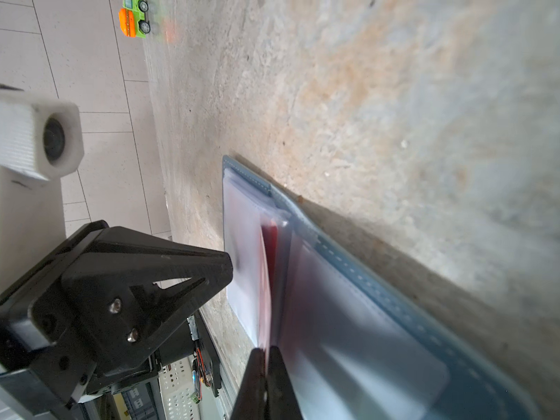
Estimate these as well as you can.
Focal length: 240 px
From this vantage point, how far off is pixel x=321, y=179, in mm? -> 91 millimeters.
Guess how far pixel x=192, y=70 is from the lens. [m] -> About 0.21 meters.
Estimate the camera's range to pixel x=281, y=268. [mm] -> Its depth is about 106 millimeters.
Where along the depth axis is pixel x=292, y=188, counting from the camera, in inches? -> Estimated at 4 inches.
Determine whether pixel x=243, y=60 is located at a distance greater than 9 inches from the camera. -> no
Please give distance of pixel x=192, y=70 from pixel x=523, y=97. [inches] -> Approximately 9 inches.
